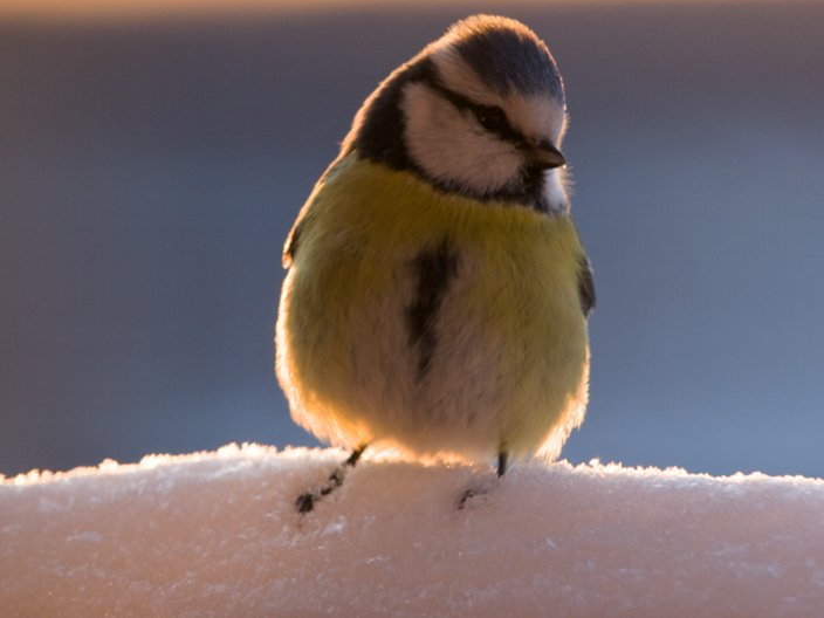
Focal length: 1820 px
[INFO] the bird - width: 55 millimetres
